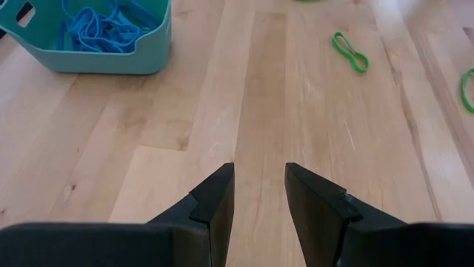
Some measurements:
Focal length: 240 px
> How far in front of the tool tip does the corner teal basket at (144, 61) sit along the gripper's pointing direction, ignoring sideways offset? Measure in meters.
0.167 m.
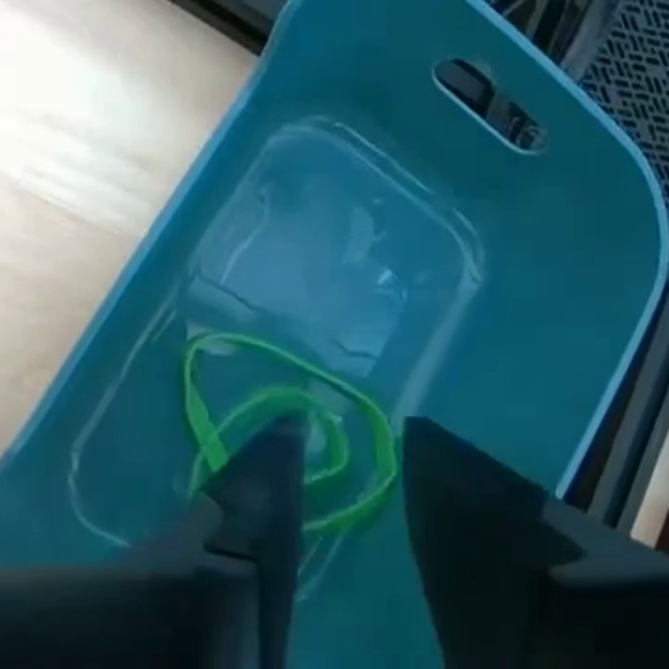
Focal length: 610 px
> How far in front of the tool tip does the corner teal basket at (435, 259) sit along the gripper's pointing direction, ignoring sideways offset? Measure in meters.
0.082 m.
